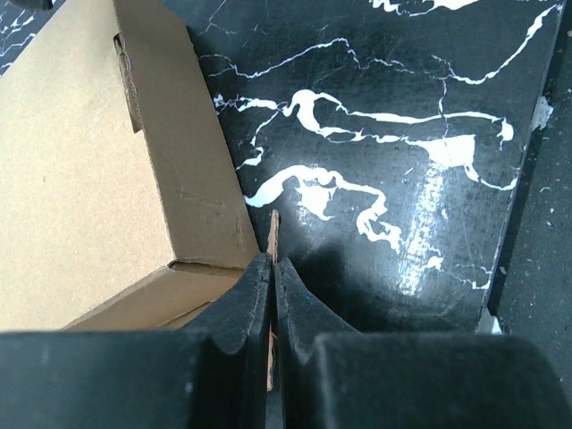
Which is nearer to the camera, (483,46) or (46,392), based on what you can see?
(46,392)

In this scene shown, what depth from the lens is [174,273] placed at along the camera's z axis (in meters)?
0.14

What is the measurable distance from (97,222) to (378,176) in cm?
12.2

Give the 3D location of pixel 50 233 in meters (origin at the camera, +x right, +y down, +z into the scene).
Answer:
(-0.110, 0.009, 0.177)

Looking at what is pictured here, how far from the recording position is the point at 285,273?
0.398ft

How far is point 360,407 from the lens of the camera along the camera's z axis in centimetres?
3.0

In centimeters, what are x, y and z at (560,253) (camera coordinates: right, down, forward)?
(10.4, 1.5, 14.6)

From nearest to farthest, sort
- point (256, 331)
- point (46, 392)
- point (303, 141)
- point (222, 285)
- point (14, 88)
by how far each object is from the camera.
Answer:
point (46, 392), point (256, 331), point (222, 285), point (303, 141), point (14, 88)

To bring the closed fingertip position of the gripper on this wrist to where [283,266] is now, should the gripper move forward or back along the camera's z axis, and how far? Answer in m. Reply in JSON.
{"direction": "back", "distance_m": 0.019}

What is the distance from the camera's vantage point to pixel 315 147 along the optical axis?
7.44 inches

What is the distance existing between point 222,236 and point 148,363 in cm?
13.7

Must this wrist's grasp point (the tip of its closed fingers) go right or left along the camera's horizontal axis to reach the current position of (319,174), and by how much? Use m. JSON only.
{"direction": "right", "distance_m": 0.021}

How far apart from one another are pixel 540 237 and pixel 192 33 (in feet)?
0.75

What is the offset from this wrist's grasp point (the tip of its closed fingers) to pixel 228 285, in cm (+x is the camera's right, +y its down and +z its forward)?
(-2.0, 1.2, 1.7)

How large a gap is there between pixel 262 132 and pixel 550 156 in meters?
0.13

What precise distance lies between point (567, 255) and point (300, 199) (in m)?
0.11

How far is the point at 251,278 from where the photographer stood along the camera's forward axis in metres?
0.12

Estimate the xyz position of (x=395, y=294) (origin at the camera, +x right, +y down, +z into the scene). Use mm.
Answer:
(44, 32, 157)

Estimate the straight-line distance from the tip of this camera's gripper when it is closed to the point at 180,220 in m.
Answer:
0.04

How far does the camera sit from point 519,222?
154mm

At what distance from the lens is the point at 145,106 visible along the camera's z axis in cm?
16.6

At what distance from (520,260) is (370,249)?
0.06 metres

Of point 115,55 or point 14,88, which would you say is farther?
point 14,88

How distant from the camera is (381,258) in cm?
16.3

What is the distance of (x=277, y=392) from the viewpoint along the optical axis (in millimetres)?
174

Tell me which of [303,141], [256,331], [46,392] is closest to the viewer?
[46,392]

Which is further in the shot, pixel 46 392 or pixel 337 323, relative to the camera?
pixel 337 323
